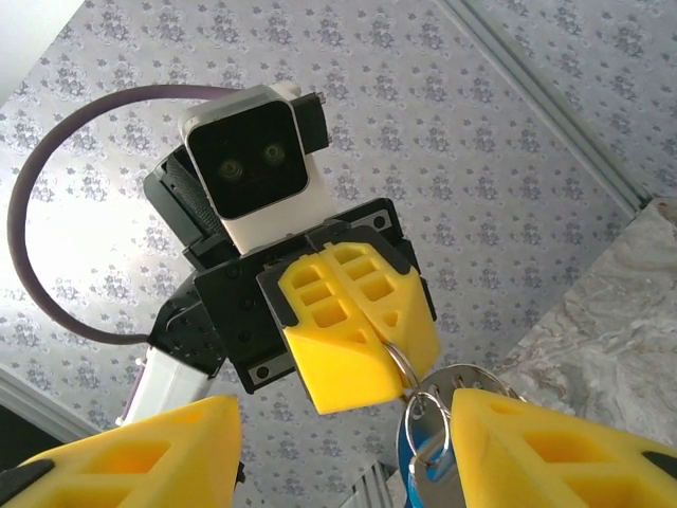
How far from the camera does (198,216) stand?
253 millimetres

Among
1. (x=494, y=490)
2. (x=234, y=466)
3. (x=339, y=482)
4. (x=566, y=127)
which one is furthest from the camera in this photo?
(x=339, y=482)

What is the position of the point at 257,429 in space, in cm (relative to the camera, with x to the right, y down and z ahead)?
(-16.2, 34.4, 81.1)

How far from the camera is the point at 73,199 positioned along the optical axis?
69.9 centimetres

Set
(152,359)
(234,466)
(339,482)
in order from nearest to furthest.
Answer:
(234,466), (152,359), (339,482)

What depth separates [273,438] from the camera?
32.19 inches

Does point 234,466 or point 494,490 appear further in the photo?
point 234,466

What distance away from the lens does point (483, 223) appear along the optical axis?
30.75 inches

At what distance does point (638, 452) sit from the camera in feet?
0.205

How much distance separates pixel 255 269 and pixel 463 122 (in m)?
0.666

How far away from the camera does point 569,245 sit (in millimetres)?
807

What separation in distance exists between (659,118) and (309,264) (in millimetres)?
680

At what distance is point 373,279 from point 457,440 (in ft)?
0.215

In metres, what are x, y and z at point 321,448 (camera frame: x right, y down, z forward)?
(-0.038, 0.392, 0.833)

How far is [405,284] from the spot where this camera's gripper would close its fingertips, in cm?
5.7

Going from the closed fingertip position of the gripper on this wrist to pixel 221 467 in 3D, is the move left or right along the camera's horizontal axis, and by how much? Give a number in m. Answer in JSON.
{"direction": "left", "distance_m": 0.024}

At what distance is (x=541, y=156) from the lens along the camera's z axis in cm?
76.7

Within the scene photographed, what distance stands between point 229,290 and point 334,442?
753 mm

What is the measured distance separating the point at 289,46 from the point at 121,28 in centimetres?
27.0

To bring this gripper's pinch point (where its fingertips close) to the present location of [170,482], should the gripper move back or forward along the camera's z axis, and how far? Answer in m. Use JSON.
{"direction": "back", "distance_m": 0.034}

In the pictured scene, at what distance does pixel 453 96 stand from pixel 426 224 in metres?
0.232

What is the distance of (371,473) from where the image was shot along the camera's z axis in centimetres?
84.0

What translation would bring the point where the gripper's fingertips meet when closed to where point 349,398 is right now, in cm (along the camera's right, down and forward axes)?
(0.2, 1.1, 3.8)

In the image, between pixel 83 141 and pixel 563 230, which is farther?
pixel 563 230

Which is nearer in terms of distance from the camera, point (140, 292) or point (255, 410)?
point (140, 292)

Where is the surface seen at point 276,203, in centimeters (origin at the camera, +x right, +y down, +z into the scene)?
(-2.9, -2.3, 18.7)

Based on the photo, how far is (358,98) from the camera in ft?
2.355
